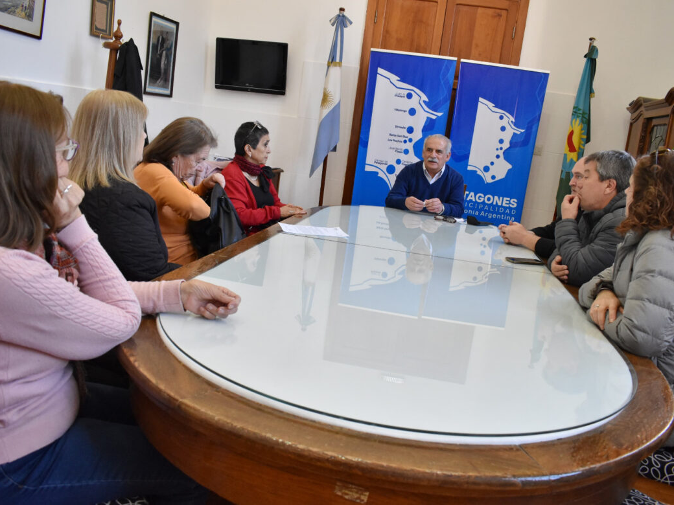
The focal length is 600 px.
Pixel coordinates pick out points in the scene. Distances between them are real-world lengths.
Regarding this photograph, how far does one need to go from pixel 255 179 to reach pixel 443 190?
4.89ft

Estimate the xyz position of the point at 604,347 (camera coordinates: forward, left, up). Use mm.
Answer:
(1487, -672, -240)

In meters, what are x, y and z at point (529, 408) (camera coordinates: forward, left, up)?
(1.06, -0.35, -0.28)

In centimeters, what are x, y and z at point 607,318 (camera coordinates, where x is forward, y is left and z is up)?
(164, -75, -18)

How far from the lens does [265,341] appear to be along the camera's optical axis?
4.08 ft

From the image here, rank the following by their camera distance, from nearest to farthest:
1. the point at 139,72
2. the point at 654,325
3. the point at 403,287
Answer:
1. the point at 654,325
2. the point at 403,287
3. the point at 139,72

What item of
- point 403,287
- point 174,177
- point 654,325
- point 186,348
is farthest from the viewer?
point 174,177

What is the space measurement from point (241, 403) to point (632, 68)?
19.5 feet

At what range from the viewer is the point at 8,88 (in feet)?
3.46

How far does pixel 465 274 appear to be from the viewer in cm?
218

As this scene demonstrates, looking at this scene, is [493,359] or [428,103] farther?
[428,103]

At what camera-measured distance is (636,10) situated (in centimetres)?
562

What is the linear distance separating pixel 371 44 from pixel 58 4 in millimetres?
3115

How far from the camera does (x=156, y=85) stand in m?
5.27

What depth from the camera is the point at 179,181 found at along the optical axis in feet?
8.82

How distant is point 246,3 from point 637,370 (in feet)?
19.2

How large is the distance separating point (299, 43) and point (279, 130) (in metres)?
0.92

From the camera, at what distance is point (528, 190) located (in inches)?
236

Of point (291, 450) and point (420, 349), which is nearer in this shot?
point (291, 450)

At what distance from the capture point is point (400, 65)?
5.45 meters

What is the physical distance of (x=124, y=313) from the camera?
1171 millimetres

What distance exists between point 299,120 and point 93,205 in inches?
180

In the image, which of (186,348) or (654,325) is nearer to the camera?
(186,348)
